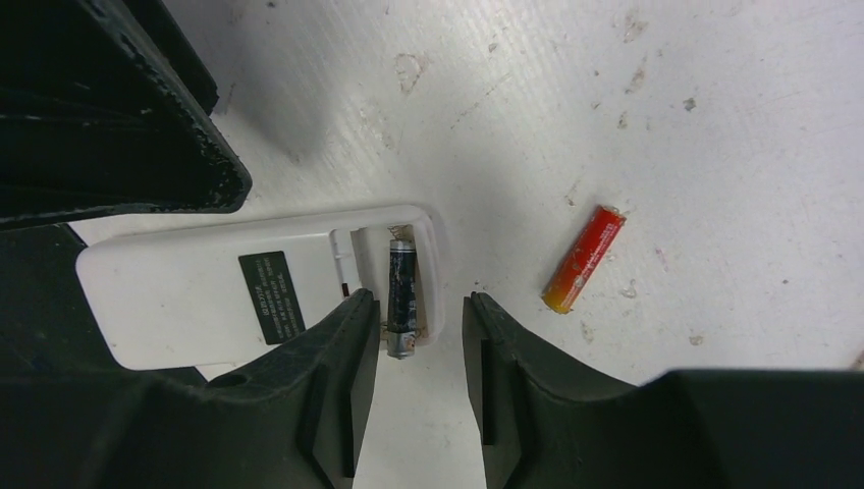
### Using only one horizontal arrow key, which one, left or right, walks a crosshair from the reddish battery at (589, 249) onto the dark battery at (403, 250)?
left

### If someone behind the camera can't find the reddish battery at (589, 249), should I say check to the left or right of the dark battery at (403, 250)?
right

